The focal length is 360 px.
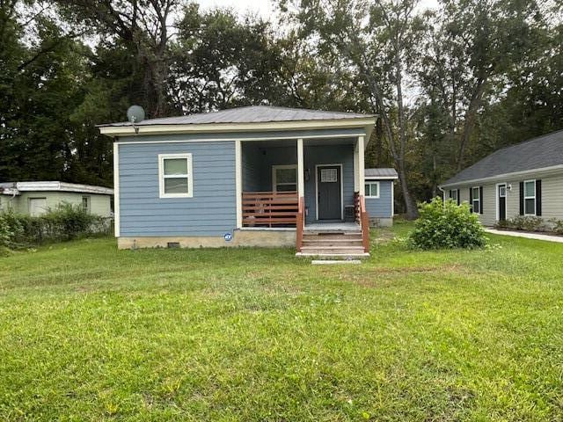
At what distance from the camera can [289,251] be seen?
848 cm

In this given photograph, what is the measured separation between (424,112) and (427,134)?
1.37 m

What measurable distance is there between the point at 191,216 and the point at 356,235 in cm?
417

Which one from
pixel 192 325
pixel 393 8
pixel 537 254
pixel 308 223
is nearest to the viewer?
pixel 192 325

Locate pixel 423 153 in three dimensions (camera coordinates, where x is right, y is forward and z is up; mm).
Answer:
(9865, 25078, 4001)

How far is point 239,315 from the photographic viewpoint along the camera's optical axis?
11.7 feet

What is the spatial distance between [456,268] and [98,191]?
16.6m

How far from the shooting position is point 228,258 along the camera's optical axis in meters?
7.61

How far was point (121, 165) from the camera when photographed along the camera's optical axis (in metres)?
9.26

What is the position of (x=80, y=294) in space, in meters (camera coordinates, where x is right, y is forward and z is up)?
(-2.56, 4.59, -1.07)

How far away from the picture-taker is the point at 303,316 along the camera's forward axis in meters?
3.46

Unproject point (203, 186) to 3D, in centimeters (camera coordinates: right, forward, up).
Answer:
(-198, 919, 62)

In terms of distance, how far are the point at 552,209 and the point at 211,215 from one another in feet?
37.0

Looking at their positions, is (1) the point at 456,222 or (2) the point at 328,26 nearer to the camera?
(1) the point at 456,222

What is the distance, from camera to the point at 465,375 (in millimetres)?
2434

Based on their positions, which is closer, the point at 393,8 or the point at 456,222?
the point at 456,222

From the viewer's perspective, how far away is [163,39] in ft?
65.6

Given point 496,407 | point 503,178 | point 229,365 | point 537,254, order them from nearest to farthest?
point 496,407
point 229,365
point 537,254
point 503,178

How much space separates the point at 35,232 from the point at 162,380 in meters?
12.4

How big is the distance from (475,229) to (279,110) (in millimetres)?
6189

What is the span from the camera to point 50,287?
17.2 ft

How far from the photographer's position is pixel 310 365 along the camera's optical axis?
257cm
